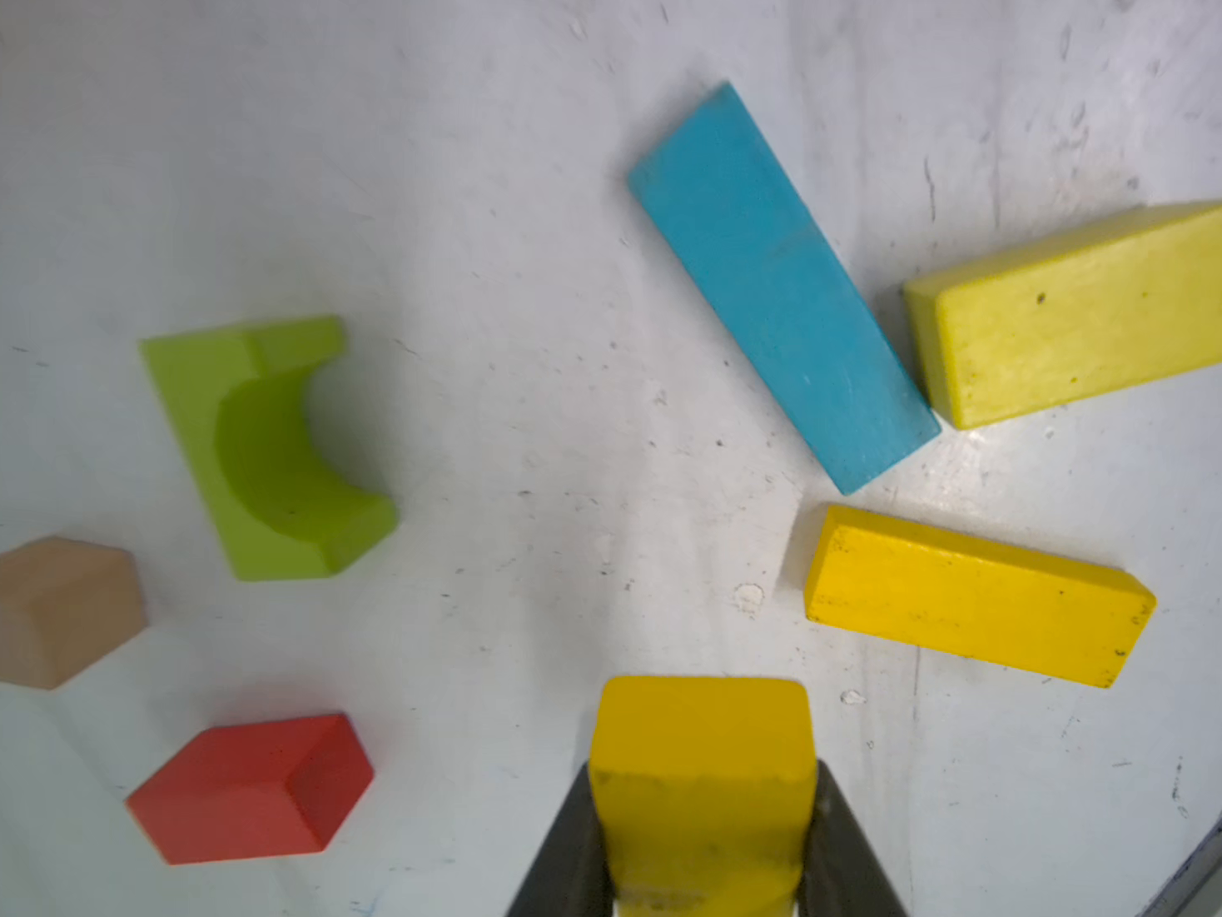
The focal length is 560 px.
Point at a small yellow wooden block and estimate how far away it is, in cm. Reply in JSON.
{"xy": [904, 580], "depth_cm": 15.1}
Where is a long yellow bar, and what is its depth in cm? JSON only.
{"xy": [704, 761], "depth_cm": 7.2}
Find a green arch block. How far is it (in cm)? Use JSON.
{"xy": [299, 521], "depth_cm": 14.4}
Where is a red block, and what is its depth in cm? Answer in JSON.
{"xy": [260, 789], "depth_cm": 17.1}
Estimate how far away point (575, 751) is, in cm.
19.8
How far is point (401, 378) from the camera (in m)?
0.155
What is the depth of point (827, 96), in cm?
12.6
